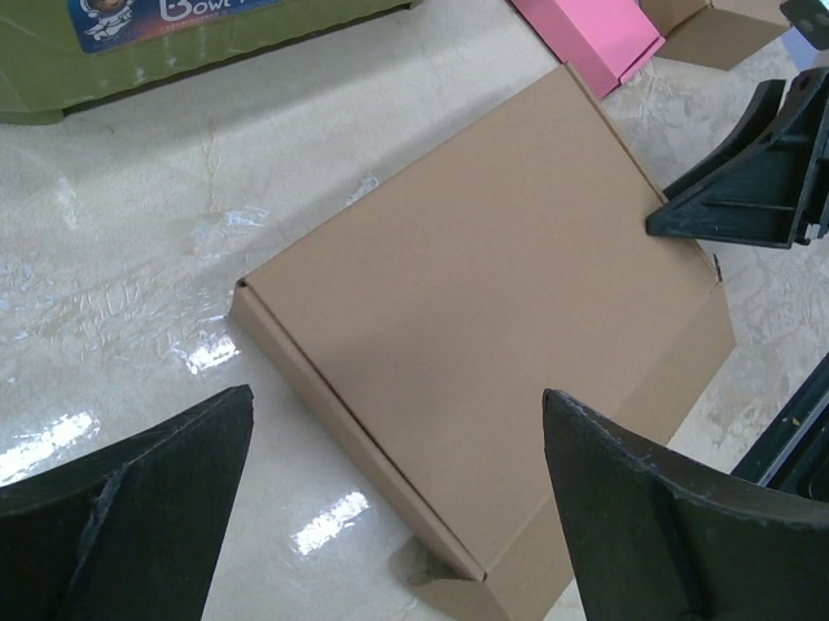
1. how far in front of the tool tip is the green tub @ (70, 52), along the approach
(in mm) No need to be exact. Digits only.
140
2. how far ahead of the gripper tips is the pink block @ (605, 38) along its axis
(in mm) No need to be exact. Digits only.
349
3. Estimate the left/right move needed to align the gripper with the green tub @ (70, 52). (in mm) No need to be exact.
left 137
